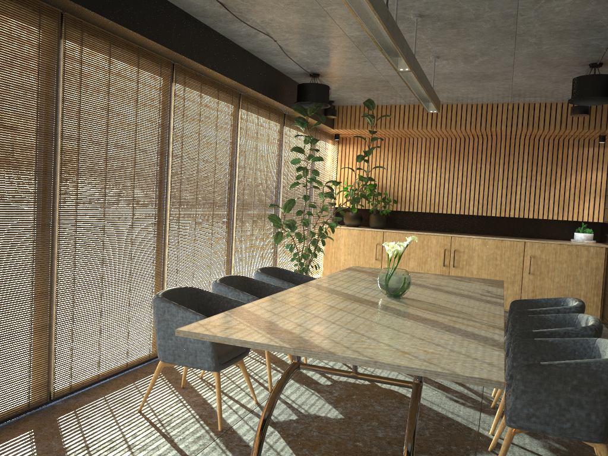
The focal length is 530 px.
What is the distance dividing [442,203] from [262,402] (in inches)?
262

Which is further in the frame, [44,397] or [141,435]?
[44,397]

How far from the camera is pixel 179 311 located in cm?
396

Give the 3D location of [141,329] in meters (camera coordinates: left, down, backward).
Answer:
(1.60, 1.00, -5.19)

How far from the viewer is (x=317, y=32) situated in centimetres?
553

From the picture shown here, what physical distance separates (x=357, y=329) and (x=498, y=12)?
3228 millimetres

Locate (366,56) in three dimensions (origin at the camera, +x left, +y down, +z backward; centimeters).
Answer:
(-75, -206, -632)

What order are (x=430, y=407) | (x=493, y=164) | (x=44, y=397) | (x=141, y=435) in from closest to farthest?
(x=141, y=435) < (x=44, y=397) < (x=430, y=407) < (x=493, y=164)

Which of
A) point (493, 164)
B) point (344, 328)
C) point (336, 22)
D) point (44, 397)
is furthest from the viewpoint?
point (493, 164)

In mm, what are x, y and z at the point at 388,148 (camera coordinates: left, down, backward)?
(-1663, -1569, -10424)

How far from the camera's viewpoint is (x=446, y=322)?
3.70 m

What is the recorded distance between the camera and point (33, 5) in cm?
378

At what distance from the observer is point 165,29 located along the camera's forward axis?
15.9 feet

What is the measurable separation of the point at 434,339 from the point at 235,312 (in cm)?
135

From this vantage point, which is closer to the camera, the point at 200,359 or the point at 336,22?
the point at 200,359

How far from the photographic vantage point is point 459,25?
5071 mm

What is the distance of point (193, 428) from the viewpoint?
12.8 ft

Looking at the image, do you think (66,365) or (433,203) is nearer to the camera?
(66,365)

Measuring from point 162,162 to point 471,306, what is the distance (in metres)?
3.25

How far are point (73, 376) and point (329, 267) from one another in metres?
6.39

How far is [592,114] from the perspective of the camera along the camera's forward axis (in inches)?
321

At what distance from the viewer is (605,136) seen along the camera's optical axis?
8.69 meters

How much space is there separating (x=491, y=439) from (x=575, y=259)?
228 inches
